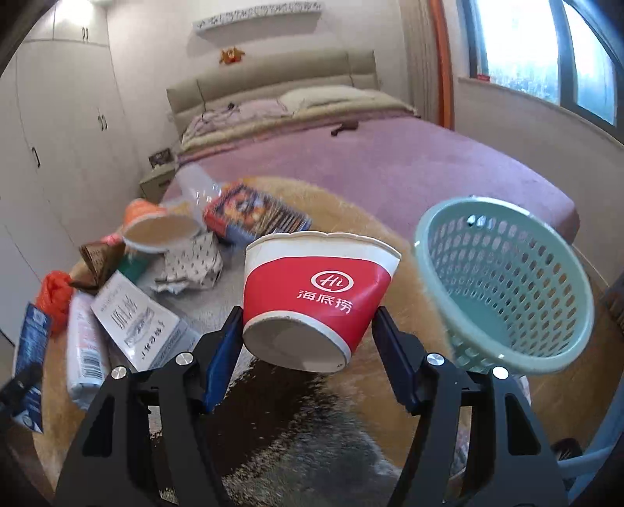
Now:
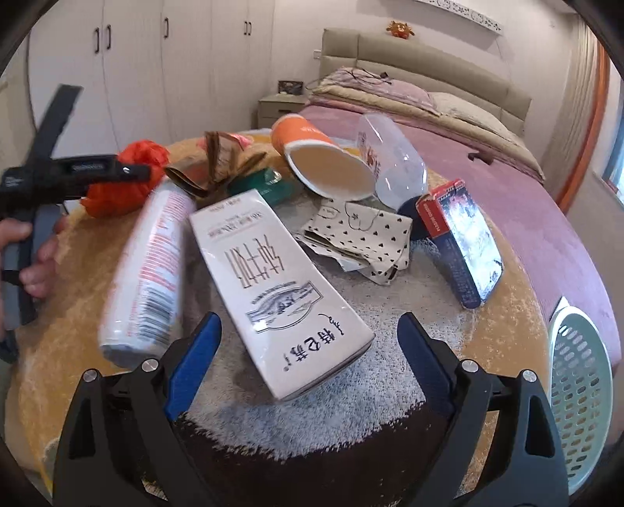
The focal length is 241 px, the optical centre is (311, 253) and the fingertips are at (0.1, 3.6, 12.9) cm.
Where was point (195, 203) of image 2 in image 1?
[93, 296]
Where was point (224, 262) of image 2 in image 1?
[111, 321]
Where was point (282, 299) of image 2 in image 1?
[139, 324]
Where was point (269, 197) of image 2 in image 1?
[133, 270]
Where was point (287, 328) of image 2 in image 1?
[142, 338]
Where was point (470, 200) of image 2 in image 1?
[250, 192]
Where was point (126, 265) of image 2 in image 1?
[69, 346]
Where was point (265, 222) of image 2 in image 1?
[124, 288]
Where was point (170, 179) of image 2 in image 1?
[76, 289]
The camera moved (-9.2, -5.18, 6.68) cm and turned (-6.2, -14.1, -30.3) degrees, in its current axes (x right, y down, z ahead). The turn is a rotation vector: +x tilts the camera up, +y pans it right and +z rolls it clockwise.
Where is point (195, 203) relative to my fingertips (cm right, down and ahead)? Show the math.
Same point in image 1: (93, 296)
Lens distortion: too large to triangulate
Estimated depth: about 18.3 cm
Right of the camera: about -9.8 cm
Down from the camera: about -4.2 cm
From the fingertips = (right, down, depth) - fingertips = (-9.8, -4.2, 18.3) - (0.1, 3.6, 12.9) = (-9.9, -7.8, 5.4) cm
Between the fingers? no
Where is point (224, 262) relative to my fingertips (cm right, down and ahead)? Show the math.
Same point in image 1: (111, 321)
Lens distortion: too large to triangulate
Estimated depth: about 13.0 cm
Right of the camera: about -5.0 cm
Down from the camera: about 0.5 cm
From the fingertips = (right, down, depth) - fingertips = (-5.0, 0.5, 13.0) - (0.1, 3.6, 12.9) = (-5.1, -3.1, 0.1) cm
Between the fingers? no
